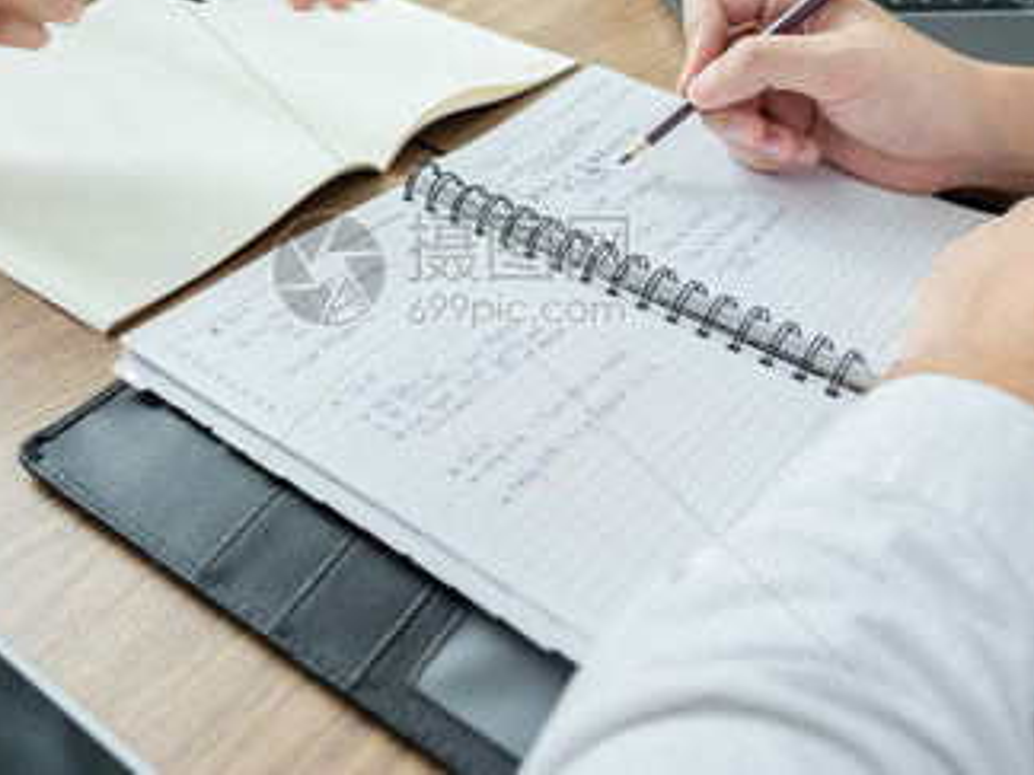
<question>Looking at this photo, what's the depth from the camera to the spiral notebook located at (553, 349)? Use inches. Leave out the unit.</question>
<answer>13.8</answer>
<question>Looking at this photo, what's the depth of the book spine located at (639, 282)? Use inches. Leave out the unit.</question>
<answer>14.6</answer>
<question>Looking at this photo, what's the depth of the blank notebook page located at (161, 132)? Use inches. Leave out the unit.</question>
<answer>17.7</answer>
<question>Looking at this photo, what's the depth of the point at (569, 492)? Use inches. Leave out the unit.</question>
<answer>12.1</answer>
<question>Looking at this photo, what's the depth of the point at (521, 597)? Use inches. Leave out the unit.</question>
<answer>11.3</answer>
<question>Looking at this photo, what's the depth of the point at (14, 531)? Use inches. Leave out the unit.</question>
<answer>12.3</answer>
